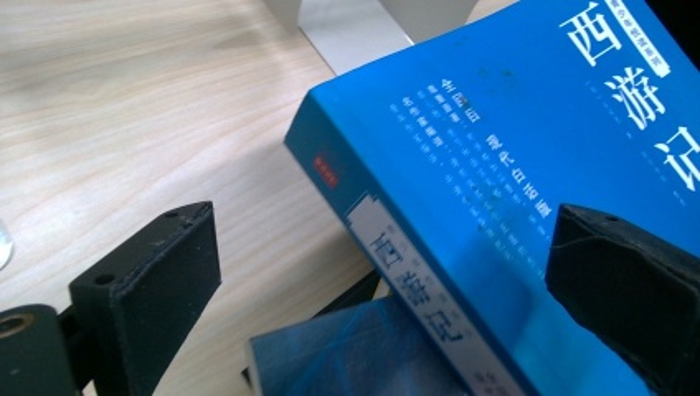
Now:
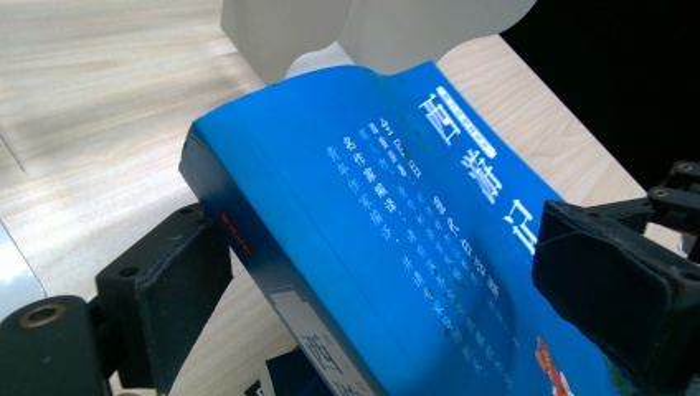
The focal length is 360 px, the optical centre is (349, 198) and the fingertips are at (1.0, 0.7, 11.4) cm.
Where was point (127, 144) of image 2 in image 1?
[118, 83]
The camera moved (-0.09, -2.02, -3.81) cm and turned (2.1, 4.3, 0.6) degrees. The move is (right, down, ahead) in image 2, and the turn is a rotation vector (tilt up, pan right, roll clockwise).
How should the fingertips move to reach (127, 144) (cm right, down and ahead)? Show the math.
Match in image 1: (118, 83)
Lens distortion: small
With the camera's turn undone = (118, 83) rotated by (-2.1, -4.3, -0.6) degrees = (80, 94)
Parallax in y = 94 - 144 = -50 px
Pixels from centre = 94 - 198 = -104 px
Depth = (focal length * move down - pixels from centre * move ahead) / parallax = (360 * (-2.02) - (-104) * (-3.81)) / (-50) = (-727.2 - 396.24) / (-50) = -1123.44 / (-50) = 22.5 cm
Right of the camera = (x - centre x) * depth / focal length = (127 - 349) * 22.5 / 360 = -13.9 cm
Down from the camera = (y - centre y) * depth / focal length = (144 - 198) * 22.5 / 360 = -3.4 cm
From the fingertips = (right, down, depth) - fingertips = (-13.9, -3.4, 22.5) - (1.0, 0.7, 11.4) = (-14.9, -4.1, 11.1) cm
Between the fingers? no
